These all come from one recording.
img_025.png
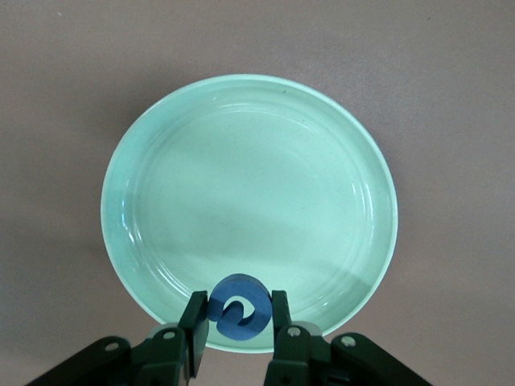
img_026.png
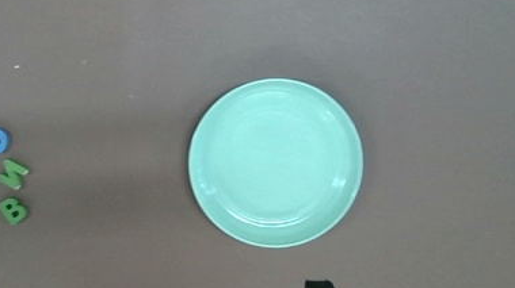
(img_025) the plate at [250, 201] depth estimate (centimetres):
22
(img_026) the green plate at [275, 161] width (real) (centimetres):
20
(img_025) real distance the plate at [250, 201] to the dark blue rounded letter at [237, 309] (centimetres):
9
